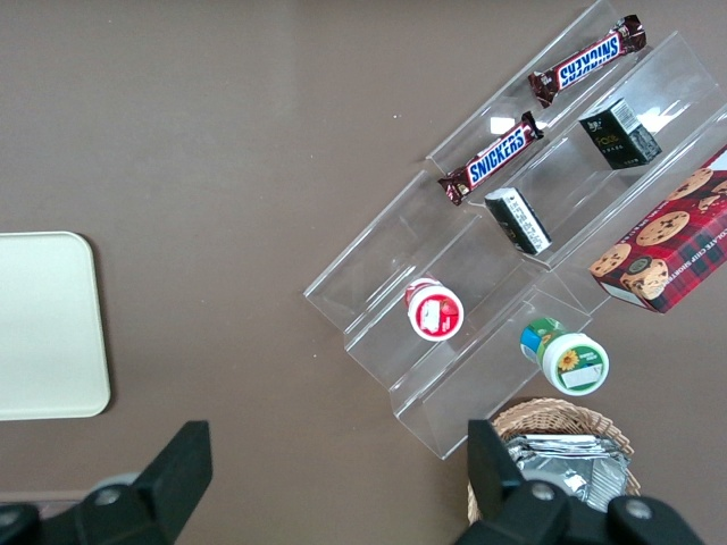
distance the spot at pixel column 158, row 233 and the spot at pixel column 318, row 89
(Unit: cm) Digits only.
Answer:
27.6
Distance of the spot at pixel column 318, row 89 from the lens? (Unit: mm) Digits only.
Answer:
566
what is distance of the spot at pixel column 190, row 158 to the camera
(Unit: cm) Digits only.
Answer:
57.3
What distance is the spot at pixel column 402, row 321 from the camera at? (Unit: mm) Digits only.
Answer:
583
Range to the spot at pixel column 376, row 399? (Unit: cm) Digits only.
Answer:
62.5
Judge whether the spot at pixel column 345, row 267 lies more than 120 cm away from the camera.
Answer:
nope
